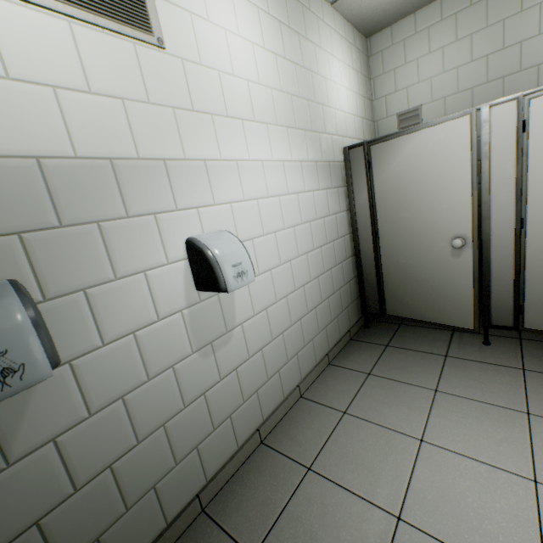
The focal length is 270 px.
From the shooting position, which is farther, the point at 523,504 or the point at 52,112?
the point at 523,504

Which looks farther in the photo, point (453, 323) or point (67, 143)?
point (453, 323)

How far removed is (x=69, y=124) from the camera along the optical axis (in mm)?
1042

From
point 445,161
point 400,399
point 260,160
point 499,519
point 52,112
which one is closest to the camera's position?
point 52,112

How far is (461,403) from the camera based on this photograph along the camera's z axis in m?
1.87

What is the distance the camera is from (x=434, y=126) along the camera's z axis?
214cm

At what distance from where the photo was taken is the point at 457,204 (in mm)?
2170

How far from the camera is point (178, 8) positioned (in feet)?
4.57

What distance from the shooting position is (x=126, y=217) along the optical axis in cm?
120

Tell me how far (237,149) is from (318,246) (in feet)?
3.72

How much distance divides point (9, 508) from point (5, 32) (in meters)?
1.60

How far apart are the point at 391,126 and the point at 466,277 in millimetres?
2222

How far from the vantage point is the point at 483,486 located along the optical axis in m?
1.36

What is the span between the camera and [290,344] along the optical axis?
7.04 ft

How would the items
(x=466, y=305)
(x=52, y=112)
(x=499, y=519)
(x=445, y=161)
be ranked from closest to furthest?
(x=52, y=112) → (x=499, y=519) → (x=445, y=161) → (x=466, y=305)

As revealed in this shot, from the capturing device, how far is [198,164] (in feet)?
4.89

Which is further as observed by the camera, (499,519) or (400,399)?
(400,399)

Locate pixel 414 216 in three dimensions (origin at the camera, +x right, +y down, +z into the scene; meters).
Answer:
(1.29, -0.49, 2.44)

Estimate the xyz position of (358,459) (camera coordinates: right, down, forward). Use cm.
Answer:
(52, 112, 162)

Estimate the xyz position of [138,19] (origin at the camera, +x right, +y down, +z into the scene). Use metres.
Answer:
(-0.60, -1.14, 1.22)

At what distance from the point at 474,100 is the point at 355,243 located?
6.52 ft

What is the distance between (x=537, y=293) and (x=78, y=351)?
302 cm

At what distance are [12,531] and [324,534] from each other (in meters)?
1.24
